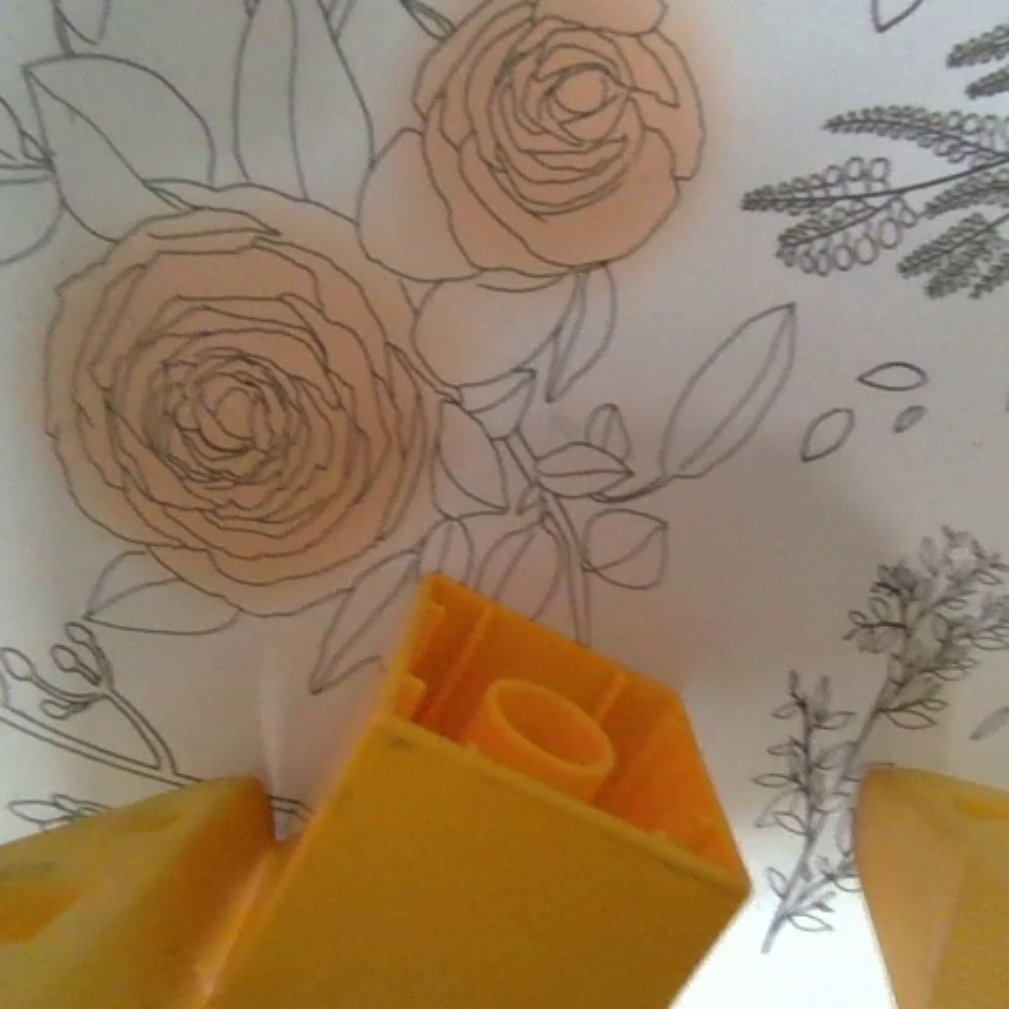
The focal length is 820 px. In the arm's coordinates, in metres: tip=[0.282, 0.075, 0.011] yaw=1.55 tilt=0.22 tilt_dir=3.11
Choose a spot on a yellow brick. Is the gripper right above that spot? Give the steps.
Yellow brick: pixel (509, 841)
Where the gripper would land: (567, 810)
Gap right in the image ≈ -0.004 m
Gap up in the image ≈ 0.018 m (as if seen from straight overhead; perspective puts the point's pixel below the landing spot)
Image right, in the arm's axes = (cos(yaw), sin(yaw)) = (cos(1.55), sin(1.55)) = (0.021, 1.000)
Image up, in the arm's axes = (-sin(yaw), cos(yaw)) = (-1.000, 0.021)
Move = gap right * image right + gap up * image up = -0.004 * (0.021, 1.000) + 0.018 * (-1.000, 0.021) = (-0.018, -0.004) m
Target = tip + move = (0.282, 0.075) + (-0.018, -0.004) = (0.264, 0.071) m
Length of the move = sqrt((-0.018)^2 + (-0.004)^2) = 0.018 m
Lined up (within 0.02 m)? 0.018 < 0.02, so yes
